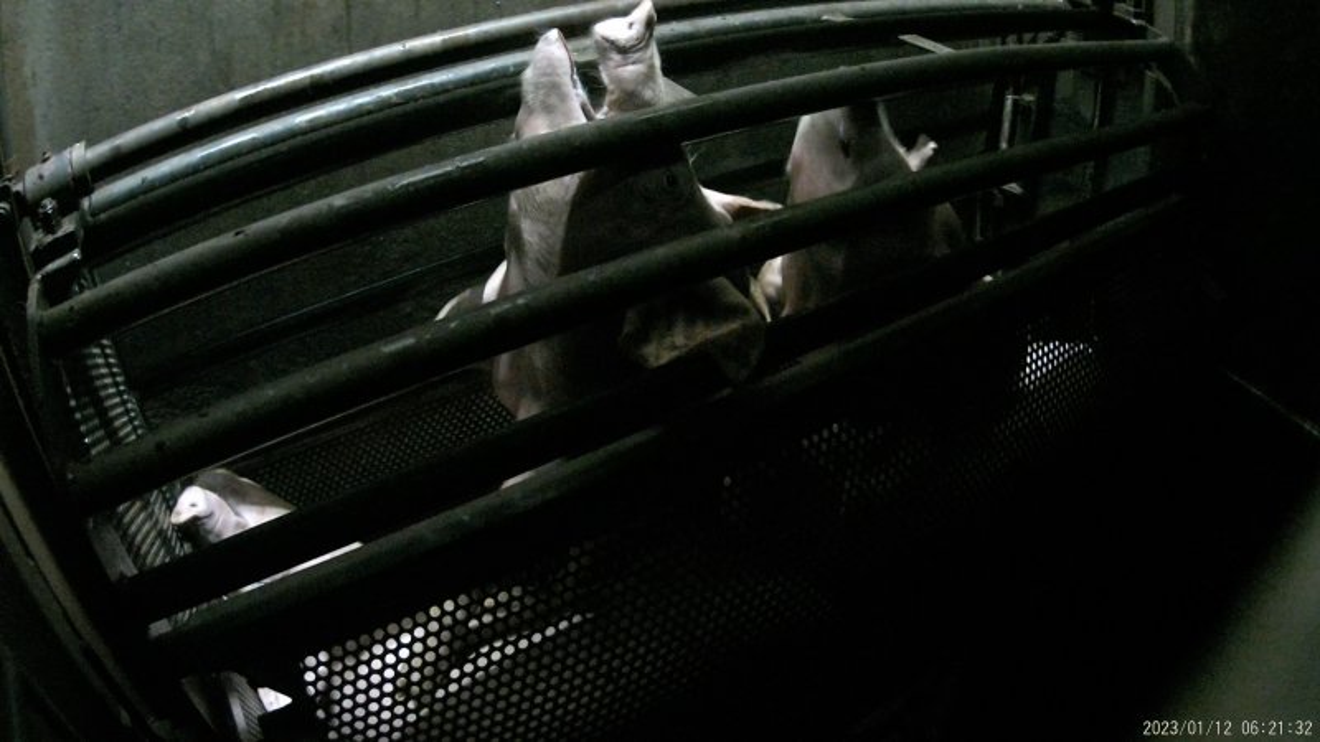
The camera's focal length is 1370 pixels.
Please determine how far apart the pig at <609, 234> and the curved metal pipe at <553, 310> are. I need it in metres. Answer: 0.26
